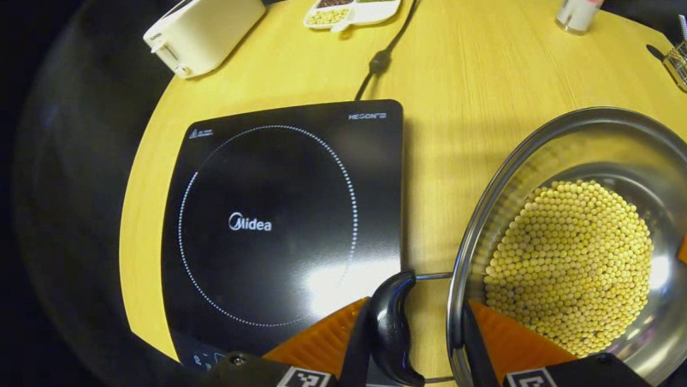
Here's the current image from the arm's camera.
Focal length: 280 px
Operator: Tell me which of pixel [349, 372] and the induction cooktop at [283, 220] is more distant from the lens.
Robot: induction cooktop at [283, 220]
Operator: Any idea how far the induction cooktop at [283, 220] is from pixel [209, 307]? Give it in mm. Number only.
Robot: 131
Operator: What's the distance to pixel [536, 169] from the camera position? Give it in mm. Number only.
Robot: 155
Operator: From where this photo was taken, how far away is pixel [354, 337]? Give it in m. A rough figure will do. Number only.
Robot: 0.11
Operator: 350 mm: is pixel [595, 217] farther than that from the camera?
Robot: Nope.
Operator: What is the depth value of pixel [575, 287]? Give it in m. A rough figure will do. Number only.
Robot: 0.15
